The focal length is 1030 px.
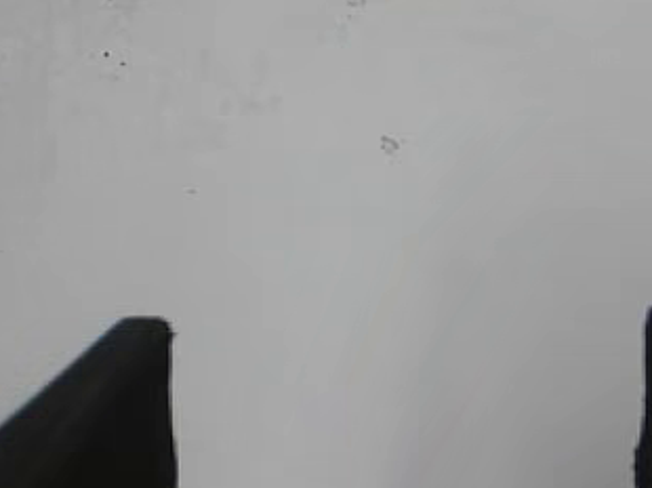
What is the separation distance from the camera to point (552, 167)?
403mm

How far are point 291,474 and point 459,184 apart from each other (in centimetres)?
13.0

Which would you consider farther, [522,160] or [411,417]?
[522,160]

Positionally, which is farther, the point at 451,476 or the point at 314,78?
the point at 314,78

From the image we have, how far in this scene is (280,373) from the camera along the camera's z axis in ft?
1.195

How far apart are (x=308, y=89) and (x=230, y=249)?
8.3 centimetres

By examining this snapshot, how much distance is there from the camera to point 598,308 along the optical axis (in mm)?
369

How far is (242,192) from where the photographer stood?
40.7cm

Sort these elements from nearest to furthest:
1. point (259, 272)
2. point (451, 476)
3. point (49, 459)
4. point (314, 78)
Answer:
point (49, 459) → point (451, 476) → point (259, 272) → point (314, 78)

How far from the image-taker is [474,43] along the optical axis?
1.451 feet

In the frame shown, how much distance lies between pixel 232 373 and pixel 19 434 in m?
0.273

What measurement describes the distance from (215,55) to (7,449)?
0.369 metres

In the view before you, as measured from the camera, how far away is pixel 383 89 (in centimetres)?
43.1

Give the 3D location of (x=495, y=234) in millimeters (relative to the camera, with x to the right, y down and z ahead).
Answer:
(64, -3, 388)

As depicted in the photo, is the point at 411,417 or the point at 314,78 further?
the point at 314,78

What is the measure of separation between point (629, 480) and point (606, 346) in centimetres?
4.8

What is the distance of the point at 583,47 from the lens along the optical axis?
1.434 ft

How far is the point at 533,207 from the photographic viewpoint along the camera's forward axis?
1.292ft

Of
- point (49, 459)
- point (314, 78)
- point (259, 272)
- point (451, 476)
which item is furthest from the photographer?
point (314, 78)

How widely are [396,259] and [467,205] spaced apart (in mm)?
37

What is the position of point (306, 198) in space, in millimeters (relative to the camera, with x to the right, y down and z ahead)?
(-8, -18, 403)

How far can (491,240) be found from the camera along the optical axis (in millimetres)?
387

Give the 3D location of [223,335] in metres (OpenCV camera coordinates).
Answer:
(-0.036, 0.032, 0.374)
